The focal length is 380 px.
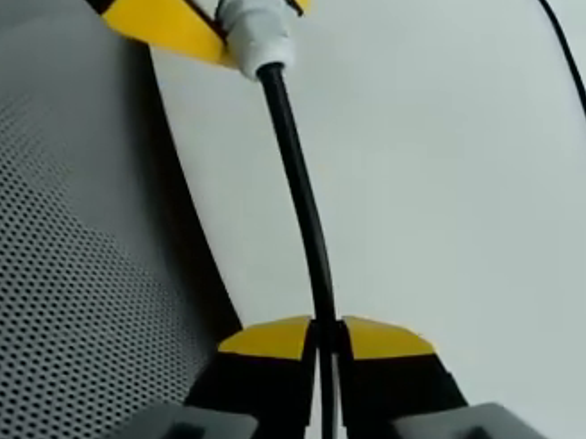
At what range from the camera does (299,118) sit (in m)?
0.232

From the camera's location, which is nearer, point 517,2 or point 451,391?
point 451,391

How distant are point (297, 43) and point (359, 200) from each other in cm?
12.3

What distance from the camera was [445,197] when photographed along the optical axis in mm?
222

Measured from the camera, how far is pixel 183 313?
0.199 meters

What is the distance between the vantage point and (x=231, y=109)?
0.756ft

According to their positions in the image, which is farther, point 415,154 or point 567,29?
point 567,29

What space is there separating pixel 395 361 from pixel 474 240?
0.159 meters

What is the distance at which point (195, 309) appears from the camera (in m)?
0.202

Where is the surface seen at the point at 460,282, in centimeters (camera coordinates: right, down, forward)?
(9.7, 4.1, 20.7)

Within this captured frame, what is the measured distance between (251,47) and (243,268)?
13.3cm

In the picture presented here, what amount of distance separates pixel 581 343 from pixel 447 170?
0.162 metres

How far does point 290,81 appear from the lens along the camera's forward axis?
23.9cm

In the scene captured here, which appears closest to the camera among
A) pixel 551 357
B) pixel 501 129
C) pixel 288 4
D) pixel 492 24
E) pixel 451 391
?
pixel 451 391

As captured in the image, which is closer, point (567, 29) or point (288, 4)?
point (288, 4)

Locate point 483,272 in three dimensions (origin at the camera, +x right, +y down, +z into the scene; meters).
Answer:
(0.115, 0.036, 0.210)

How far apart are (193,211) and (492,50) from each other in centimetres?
26.5

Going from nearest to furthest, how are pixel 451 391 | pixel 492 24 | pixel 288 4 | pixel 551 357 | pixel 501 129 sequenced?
pixel 451 391, pixel 288 4, pixel 551 357, pixel 501 129, pixel 492 24

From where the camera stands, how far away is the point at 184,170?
0.217 meters

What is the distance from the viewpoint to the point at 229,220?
0.694 ft

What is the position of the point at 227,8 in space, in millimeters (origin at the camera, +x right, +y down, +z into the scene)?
(-21, -62, 98)

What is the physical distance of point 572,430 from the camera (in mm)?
178

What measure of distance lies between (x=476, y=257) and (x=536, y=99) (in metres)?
0.153
